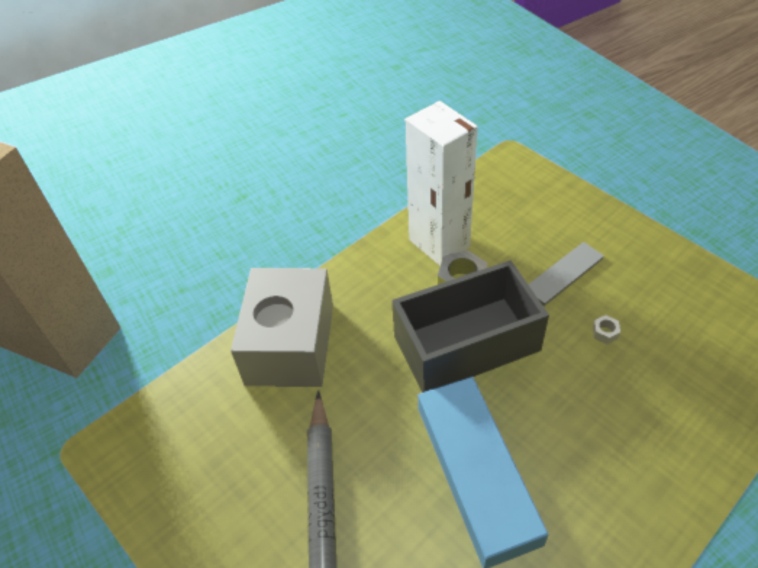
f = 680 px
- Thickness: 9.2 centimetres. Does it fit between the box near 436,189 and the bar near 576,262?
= No
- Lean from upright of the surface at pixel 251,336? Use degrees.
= 90
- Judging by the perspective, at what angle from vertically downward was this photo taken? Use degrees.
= 40
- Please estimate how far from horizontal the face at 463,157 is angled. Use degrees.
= 90
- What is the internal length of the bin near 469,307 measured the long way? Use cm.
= 7.7
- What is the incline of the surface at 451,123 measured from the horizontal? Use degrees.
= 0
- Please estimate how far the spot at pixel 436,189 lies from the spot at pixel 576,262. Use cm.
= 12.3
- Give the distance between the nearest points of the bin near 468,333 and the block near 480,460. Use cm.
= 0.8
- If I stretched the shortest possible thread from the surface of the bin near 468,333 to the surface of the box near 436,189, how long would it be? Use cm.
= 4.4
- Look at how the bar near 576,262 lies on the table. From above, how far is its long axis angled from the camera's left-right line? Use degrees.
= 40
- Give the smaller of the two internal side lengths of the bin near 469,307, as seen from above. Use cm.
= 4.3
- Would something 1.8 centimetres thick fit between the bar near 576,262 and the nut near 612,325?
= Yes
